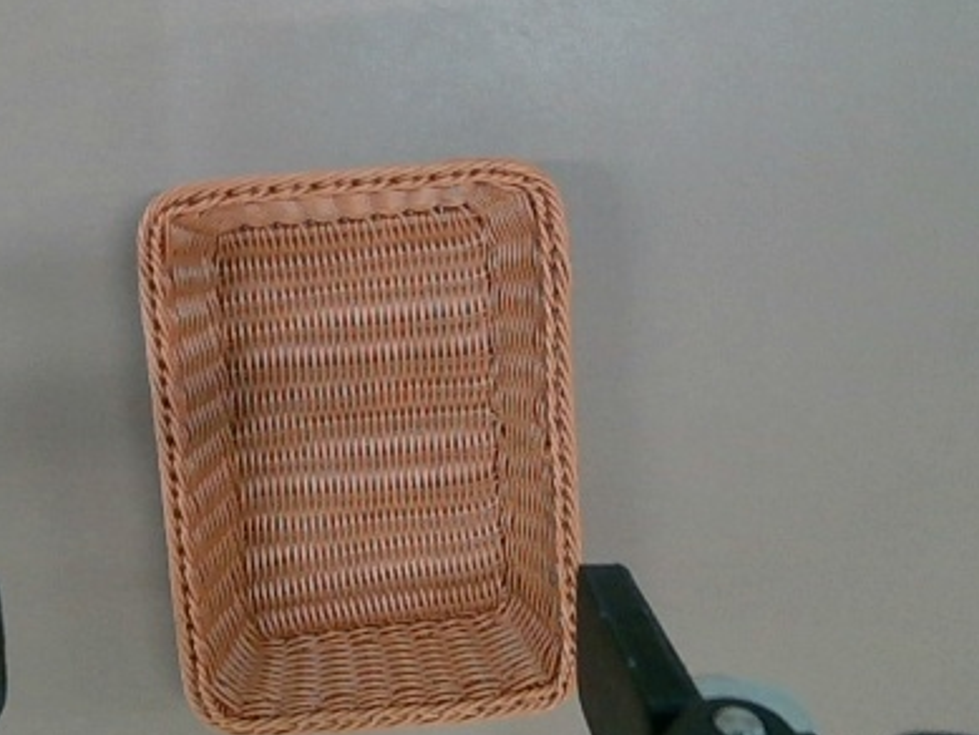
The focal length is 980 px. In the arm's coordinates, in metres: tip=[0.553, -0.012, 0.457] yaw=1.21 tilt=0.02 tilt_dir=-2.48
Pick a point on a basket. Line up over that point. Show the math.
Basket: at (358, 328)
Going straight down, the gripper lands at: (345, 251)
Error right in the image ≈ 0.008 m
Error up in the image ≈ -0.049 m
Image right, in the arm's axes = (cos(yaw), sin(yaw)) = (cos(1.21), sin(1.21)) = (0.353, 0.936)
Image up, in the arm's axes = (-sin(yaw), cos(yaw)) = (-0.936, 0.353)
Move = error right × image right + error up × image up = 0.008 × (0.353, 0.936) + (-0.049) × (-0.936, 0.353) = (0.049, -0.010) m
New position = tip + move = (0.553, -0.012) + (0.049, -0.010) = (0.602, -0.022) m
Distance to move = √(0.049² + (-0.010)²) = 0.050 m
Lined up before the move (within 0.02 m)? 0.050 ≥ 0.02, so no
